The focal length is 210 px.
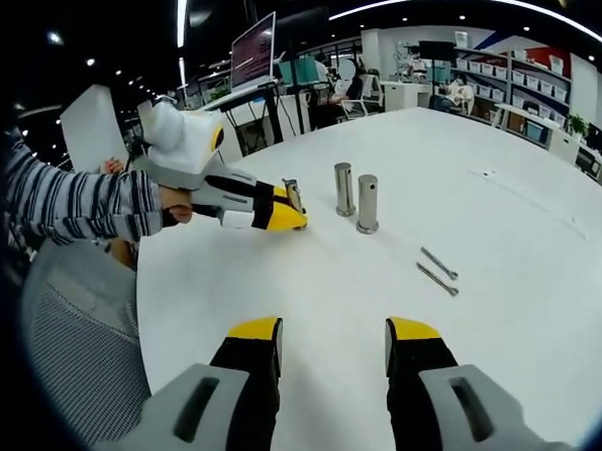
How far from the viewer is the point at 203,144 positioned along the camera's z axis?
164 mm

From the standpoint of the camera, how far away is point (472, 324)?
0.12 m

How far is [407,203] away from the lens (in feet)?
0.86

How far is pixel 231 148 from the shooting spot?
1.83m

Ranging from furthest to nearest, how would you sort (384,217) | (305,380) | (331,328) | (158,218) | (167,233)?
(167,233)
(384,217)
(158,218)
(331,328)
(305,380)

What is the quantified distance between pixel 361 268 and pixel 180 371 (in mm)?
204

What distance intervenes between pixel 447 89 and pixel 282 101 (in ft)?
10.94

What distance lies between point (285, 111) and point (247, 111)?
0.35 m

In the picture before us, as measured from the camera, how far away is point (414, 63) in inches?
115.08

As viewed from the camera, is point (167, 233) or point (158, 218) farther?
point (167, 233)

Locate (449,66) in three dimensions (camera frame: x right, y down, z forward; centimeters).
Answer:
(324.6, -367.8, 291.6)

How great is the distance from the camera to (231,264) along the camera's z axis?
0.775ft

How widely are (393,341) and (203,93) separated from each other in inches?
195.68

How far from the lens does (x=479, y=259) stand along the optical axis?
16.6cm

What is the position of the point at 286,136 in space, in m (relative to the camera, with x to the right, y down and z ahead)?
(-0.156, -0.871, 1.981)

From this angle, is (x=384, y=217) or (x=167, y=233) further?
(x=167, y=233)

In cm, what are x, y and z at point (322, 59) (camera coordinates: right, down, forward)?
(38.7, -378.7, 377.0)

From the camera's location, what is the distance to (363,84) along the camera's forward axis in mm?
2079

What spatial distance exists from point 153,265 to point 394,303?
12.52 inches

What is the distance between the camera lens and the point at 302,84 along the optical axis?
1.50m

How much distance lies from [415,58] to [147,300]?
16.587ft

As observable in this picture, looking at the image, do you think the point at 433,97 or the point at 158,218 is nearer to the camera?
the point at 158,218

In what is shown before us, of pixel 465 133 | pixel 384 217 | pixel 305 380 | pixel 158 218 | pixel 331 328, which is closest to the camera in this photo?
pixel 305 380
